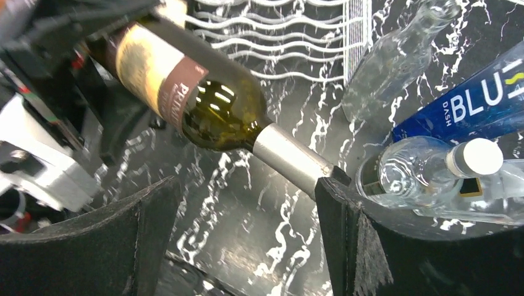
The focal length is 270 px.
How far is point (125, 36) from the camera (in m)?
0.21
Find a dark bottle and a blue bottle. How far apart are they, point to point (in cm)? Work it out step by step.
Dark bottle: at (201, 90), depth ≈ 19.2 cm
Blue bottle: at (477, 111), depth ≈ 27.4 cm
Offset across the image ≈ 26.6 cm
Depth offset = 27.4 - 19.2 = 8.2 cm
Distance = √(offset across the image² + depth offset²) = √(26.6² + 8.2²) = 27.8 cm
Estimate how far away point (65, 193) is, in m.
0.17
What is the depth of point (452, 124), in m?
0.31
